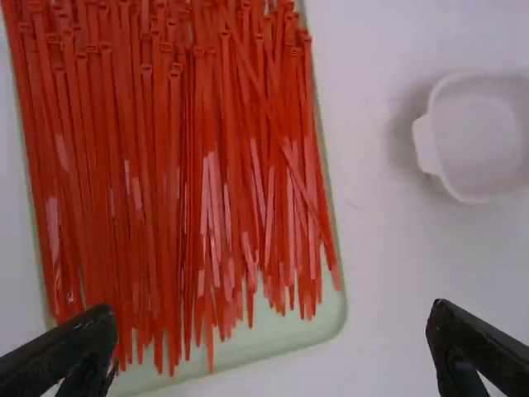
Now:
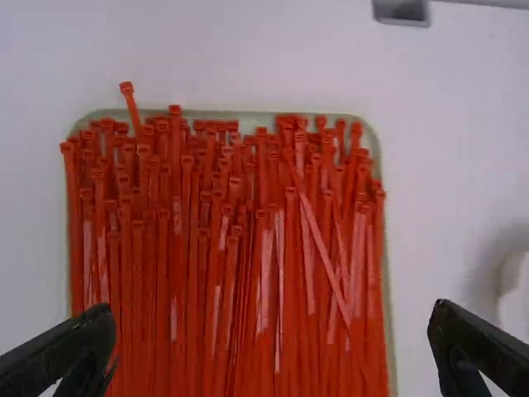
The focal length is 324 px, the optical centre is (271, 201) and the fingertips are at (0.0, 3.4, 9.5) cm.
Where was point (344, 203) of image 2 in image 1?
[275, 49]
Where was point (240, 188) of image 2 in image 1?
[178, 30]
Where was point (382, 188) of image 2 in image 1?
[308, 34]
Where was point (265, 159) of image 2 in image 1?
[199, 6]
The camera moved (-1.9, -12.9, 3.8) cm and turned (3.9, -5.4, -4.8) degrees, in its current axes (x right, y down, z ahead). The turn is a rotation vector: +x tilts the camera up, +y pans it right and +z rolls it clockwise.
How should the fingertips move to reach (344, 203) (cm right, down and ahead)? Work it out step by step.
Match in image 1: (275, 49)
Lens distortion: small
With the camera's turn undone = (275, 49) rotated by (-3.9, 5.4, 4.8) degrees = (317, 76)
Disparity in y = 76 − 203 = -127 px
Pixels from centre = 76 − 201 = -125 px
Depth = (focal length × move down − pixels from centre × move ahead) / disparity = (324 × (-12.9) − (-125) × 3.8) / (-127) = (-4179.6 − (-475)) / (-127) = -3704.6 / (-127) = 29.2 cm
Right of the camera = (x − centre x) × depth / focal length = (344 − 271) × 29.2 / 324 = 6.6 cm
Down from the camera = (y − centre y) × depth / focal length = (203 − 201) × 29.2 / 324 = 0.2 cm
From the fingertips = (right, down, depth) − fingertips = (6.6, 0.2, 29.2) − (0.0, 3.4, 9.5) = (6.6, -3.2, 19.7) cm
Would closing now pinch that exact spot? no
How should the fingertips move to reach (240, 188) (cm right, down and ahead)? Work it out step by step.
Match in image 1: (178, 30)
Lens distortion: small
With the camera's turn undone = (178, 30) rotated by (-3.9, 5.4, 4.8) degrees = (226, 55)
Disparity in y = 55 − 188 = -133 px
Pixels from centre = 55 − 201 = -146 px
Depth = (focal length × move down − pixels from centre × move ahead) / disparity = (324 × (-12.9) − (-146) × 3.8) / (-133) = (-4179.6 − (-554.8)) / (-133) = -3624.8 / (-133) = 27.3 cm
Right of the camera = (x − centre x) × depth / focal length = (240 − 271) × 27.3 / 324 = -2.6 cm
Down from the camera = (y − centre y) × depth / focal length = (188 − 201) × 27.3 / 324 = -1.1 cm
From the fingertips = (right, down, depth) − fingertips = (-2.6, -1.1, 27.3) − (0.0, 3.4, 9.5) = (-2.6, -4.5, 17.8) cm
Would closing now pinch that exact spot? no
